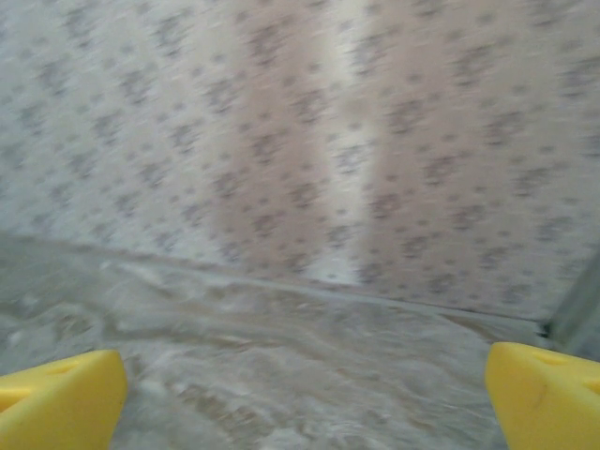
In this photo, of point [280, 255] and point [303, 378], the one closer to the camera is point [303, 378].
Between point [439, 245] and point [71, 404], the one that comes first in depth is point [71, 404].
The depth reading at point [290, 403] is 44.9 centimetres.
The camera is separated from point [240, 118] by 47.7 centimetres.
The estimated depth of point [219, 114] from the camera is 47.7 centimetres.
